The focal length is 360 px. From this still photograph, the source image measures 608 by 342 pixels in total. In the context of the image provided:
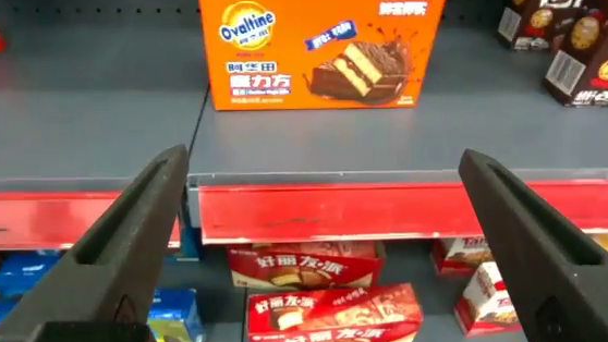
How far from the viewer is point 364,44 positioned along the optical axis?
0.899 ft

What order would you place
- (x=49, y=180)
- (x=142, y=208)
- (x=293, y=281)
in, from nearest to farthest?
(x=142, y=208), (x=49, y=180), (x=293, y=281)

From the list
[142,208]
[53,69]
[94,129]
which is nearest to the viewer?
[142,208]

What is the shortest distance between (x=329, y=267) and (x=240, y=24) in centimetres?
43.0

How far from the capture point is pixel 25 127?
28.4 cm

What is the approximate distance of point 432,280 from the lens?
65.3cm

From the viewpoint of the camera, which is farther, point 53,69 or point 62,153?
point 53,69

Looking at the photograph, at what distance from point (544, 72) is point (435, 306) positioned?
0.42 metres

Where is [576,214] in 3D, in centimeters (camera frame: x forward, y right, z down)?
(26.0, 20.1, 3.2)

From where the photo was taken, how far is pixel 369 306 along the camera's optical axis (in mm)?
504

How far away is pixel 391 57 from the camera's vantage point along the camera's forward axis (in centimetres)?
28.3

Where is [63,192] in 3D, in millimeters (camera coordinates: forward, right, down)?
(242, -166, 15)

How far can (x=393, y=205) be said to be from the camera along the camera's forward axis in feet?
0.82

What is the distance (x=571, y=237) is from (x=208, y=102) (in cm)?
28.8

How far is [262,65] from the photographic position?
280 millimetres

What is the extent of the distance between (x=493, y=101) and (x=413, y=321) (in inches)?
12.69

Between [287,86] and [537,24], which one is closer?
[287,86]

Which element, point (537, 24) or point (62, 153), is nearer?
point (62, 153)

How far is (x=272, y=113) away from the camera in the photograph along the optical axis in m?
0.31

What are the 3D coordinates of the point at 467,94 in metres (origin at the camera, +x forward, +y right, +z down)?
(0.340, 0.158, -0.074)

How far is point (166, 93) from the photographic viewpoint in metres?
0.33

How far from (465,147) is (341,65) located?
0.12 metres

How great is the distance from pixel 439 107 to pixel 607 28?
0.451ft
